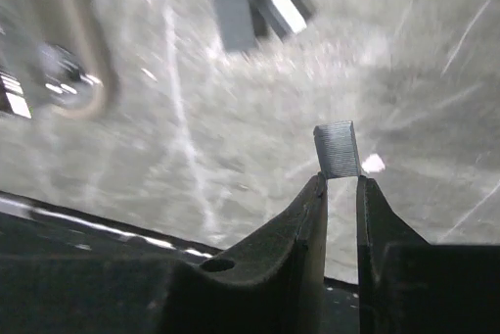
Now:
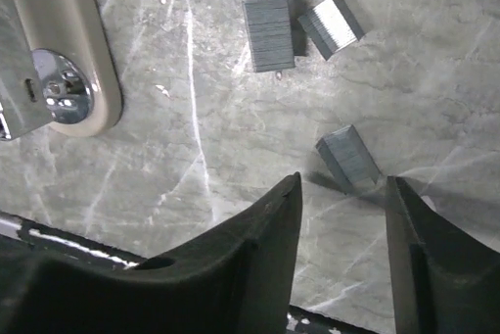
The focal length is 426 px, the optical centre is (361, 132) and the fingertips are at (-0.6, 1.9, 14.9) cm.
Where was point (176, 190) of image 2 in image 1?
[165, 163]
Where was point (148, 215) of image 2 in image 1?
[142, 188]
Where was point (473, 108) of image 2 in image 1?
[405, 75]
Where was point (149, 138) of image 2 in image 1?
[139, 118]
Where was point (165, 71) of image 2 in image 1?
[150, 57]
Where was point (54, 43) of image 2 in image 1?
[56, 38]
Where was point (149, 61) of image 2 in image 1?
[136, 49]
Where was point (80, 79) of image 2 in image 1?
[79, 68]
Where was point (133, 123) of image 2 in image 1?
[125, 105]
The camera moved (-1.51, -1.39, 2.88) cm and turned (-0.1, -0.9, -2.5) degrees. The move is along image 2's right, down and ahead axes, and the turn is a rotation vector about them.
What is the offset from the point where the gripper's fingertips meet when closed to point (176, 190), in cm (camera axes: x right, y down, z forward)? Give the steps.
Match in image 1: (165, 163)
Lens distortion: small
With the camera's turn undone = (165, 163) rotated by (0.1, 0.9, 2.5) degrees = (172, 154)
Shift in y = 154 - 190 = -36 px
Pixels from centre = 154 - 132 = 22 px
Depth = (focal length × move down - pixels from centre × move ahead) / shift = (426 × (-1.39) - 22 × 2.88) / (-36) = (-592.14 - 63.36) / (-36) = -655.5 / (-36) = 18.2 cm
Right of the camera = (x - centre x) × depth / focal length = (176 - 361) × 18.2 / 426 = -7.9 cm
Down from the camera = (y - centre y) × depth / focal length = (190 - 132) × 18.2 / 426 = 2.5 cm
From the fingertips = (right, down, depth) - fingertips = (-7.9, 2.5, 18.2) - (-0.6, 1.9, 14.9) = (-7.3, 0.6, 3.3) cm
Would the fingertips close on that exact spot? no
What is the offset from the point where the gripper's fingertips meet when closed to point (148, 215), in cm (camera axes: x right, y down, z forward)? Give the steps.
Match in image 1: (142, 188)
Lens distortion: small
With the camera's turn undone = (142, 188) rotated by (0.1, 0.9, 2.5) degrees = (148, 177)
Shift in y = 177 - 215 = -38 px
Pixels from centre = 177 - 132 = 45 px
Depth = (focal length × move down - pixels from centre × move ahead) / shift = (426 × (-1.39) - 45 × 2.88) / (-38) = (-592.14 - 129.6) / (-38) = -721.74 / (-38) = 19.0 cm
Right of the camera = (x - centre x) × depth / focal length = (148 - 361) × 19.0 / 426 = -9.5 cm
Down from the camera = (y - centre y) × depth / focal length = (215 - 132) × 19.0 / 426 = 3.7 cm
From the fingertips = (right, down, depth) - fingertips = (-9.5, 3.7, 19.0) - (-0.6, 1.9, 14.9) = (-8.9, 1.8, 4.1) cm
Would the fingertips close on that exact spot? no
